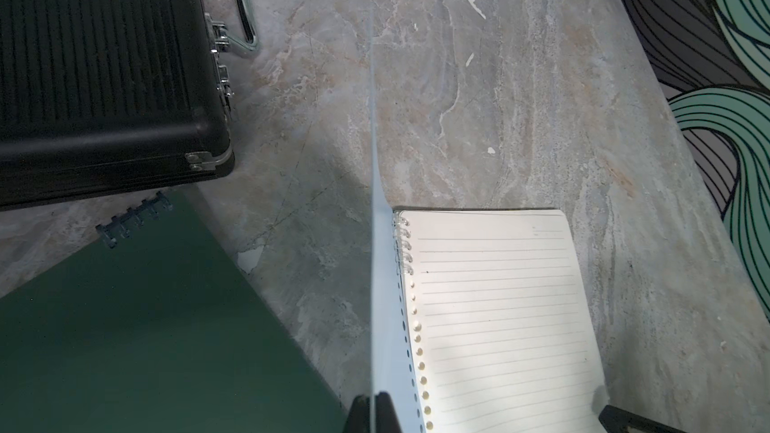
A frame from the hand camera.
Measured against the claw, the beige notebook at (507, 363) lies right.
For the TCP to aim directly at the black case at (86, 101), the required in-plane correction is 6 in left and 3 in up.
The black case at (86, 101) appears at a camera distance of 6 in.
To be level with the beige notebook at (507, 363), the gripper must still advance 4 in.
The distance separating the dark green notebook at (131, 379) from the fingertips is 7 in.
